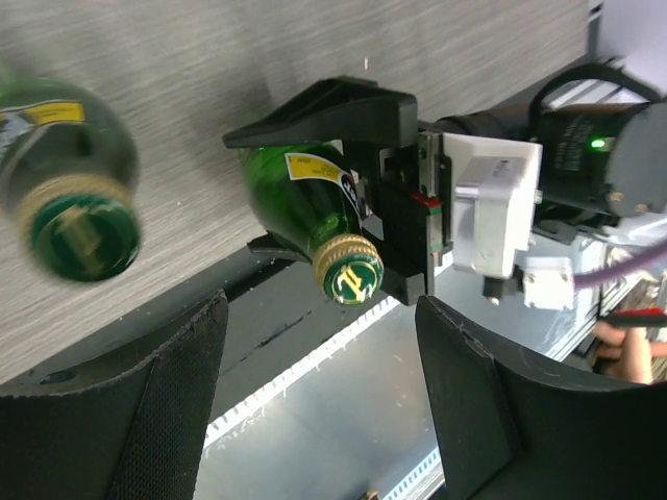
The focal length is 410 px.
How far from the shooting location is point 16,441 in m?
0.05

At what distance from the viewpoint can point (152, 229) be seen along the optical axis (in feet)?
0.95

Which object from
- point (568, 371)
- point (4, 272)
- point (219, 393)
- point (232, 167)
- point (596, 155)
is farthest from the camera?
point (219, 393)

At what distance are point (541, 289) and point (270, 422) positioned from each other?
1.101 ft

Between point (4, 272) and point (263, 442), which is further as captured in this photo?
point (263, 442)

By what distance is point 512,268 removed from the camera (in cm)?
16.9

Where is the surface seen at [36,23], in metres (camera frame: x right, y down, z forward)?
(-0.159, -0.123, 0.217)

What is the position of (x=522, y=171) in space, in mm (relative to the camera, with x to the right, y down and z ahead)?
(76, -33, 164)

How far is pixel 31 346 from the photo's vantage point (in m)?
0.27

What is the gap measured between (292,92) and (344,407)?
35.7 cm

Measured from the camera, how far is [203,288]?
0.34 metres

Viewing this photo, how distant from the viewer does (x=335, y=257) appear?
0.16 metres

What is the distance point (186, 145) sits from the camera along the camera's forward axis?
0.28 metres

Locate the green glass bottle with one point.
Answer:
[313, 214]

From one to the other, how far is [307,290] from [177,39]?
0.755 ft

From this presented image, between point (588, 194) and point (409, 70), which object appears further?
point (409, 70)

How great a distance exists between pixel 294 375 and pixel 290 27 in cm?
31.6

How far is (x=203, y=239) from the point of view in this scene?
315mm
